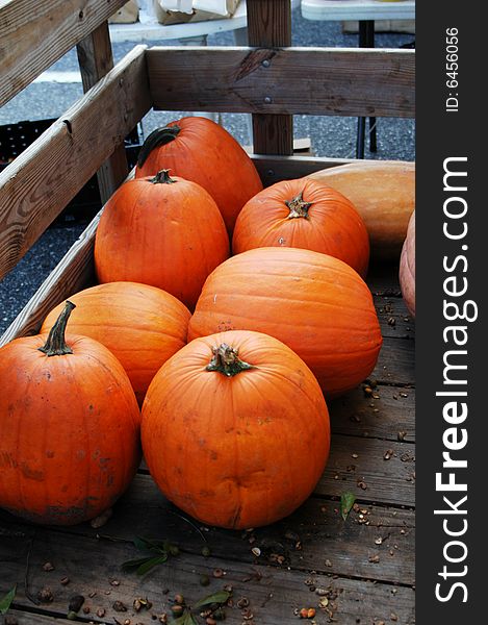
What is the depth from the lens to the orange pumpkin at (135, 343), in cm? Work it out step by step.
Opposite edges: (68, 298), (151, 381)
Actual size across the view ~ 27.4 cm
Apparent size = sqrt((151 - 68)**2 + (381 - 298)**2) = 117 px
Focal length ~ 770 px
Distance = focal length * actual size / apparent size = 770 * 27.4 / 117 = 180.3 cm
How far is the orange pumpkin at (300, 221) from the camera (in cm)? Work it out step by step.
Opposite edges: (236, 219), (369, 242)
Actual size across the view ~ 37.0 cm
Apparent size = sqrt((369 - 236)**2 + (242 - 219)**2) = 135 px
Distance = focal length * actual size / apparent size = 770 * 37.0 / 135 = 211.0 cm
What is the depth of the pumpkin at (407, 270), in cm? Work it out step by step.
Opposite edges: (412, 211), (412, 315)
Actual size across the view ~ 27.8 cm
Apparent size = 315 - 211 = 104 px
Distance = focal length * actual size / apparent size = 770 * 27.8 / 104 = 205.8 cm
